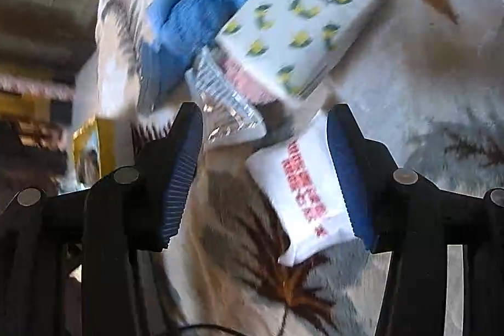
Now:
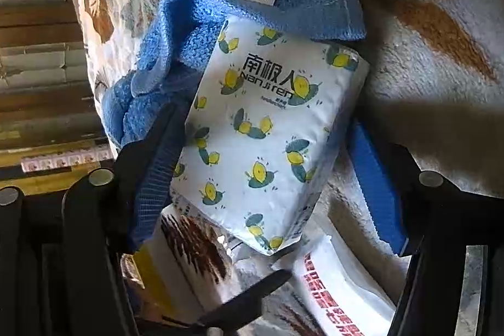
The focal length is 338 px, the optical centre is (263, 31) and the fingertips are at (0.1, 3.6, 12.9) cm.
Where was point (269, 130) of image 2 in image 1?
[315, 14]
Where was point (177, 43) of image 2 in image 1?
out of view
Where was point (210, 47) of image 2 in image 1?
out of view
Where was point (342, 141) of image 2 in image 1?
[354, 40]
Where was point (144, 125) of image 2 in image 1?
[192, 16]
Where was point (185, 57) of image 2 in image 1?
out of view
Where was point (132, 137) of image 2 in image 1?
[176, 26]
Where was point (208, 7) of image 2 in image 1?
out of view
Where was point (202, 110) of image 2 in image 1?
out of view
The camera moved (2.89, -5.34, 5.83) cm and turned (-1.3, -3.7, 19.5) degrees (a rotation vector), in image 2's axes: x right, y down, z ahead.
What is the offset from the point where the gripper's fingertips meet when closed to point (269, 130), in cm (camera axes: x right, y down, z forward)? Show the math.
Match in image 1: (315, 14)
Lens distortion: small
With the camera's turn undone = (315, 14) rotated by (1.3, 3.7, -19.5) degrees = (327, -14)
Parallax in y = -14 - 130 = -144 px
Pixels from centre = -14 - 31 = -45 px
Depth = (focal length · move down - pixels from centre · move ahead) / parallax = (338 · (-5.34) - (-45) · 5.83) / (-144) = (-1804.92 - (-262.35)) / (-144) = -1542.57 / (-144) = 10.7 cm
Right of the camera = (x - centre x) · depth / focal length = (269 - 263) · 10.7 / 338 = 0.2 cm
Down from the camera = (y - centre y) · depth / focal length = (130 - 31) · 10.7 / 338 = 3.1 cm
Offset = (right, down, depth) - fingertips = (0.2, 3.1, 10.7) - (0.1, 3.6, 12.9) = (0.1, -0.5, -2.2) cm
Is that point where the fingertips would close? yes
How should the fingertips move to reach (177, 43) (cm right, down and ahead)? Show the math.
Match in image 1: out of view, so can't triangulate
Depth ≈ 15.1 cm
Right of the camera ≈ -4.0 cm
Down from the camera ≈ 0.5 cm
Offset = (right, down, depth) - fingertips = (-4.0, 0.5, 15.1) - (0.1, 3.6, 12.9) = (-4.1, -3.1, 2.2) cm
Is that point where the fingertips would close? no
